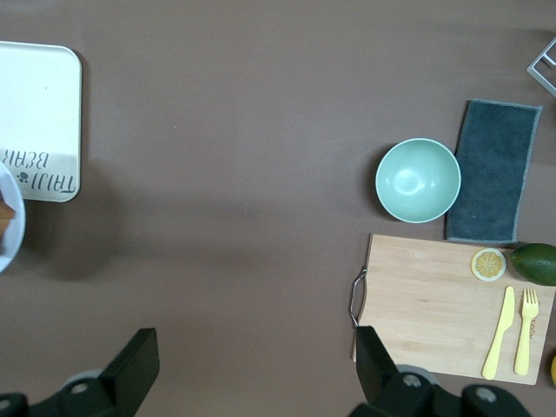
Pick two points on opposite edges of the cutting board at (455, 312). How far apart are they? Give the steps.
Physical size ≈ 23.4 cm
Opposite edges: (448, 373), (465, 244)
Size in pixels = √((465 − 448)² + (373 − 244)²) = 130 px
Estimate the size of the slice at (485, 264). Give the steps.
Physical size ≈ 5.9 cm
Opposite edges: (471, 264), (506, 264)
Size in pixels = 506 − 471 = 35 px
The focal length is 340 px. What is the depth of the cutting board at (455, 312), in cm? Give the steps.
Distance from the camera = focal length × physical size ÷ size in pixels = 340 × 23.4 ÷ 130 = 61.2 cm
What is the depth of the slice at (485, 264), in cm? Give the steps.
Distance from the camera = focal length × physical size ÷ size in pixels = 340 × 5.9 ÷ 35 = 57.3 cm
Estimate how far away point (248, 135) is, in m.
0.58
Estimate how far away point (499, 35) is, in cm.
54.8
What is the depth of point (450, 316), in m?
0.59
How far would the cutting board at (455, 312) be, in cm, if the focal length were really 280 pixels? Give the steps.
Distance from the camera = focal length × physical size ÷ size in pixels = 280 × 23.4 ÷ 130 = 50.4 cm
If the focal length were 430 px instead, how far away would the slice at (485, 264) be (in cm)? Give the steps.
Distance from the camera = focal length × physical size ÷ size in pixels = 430 × 5.9 ÷ 35 = 72.5 cm
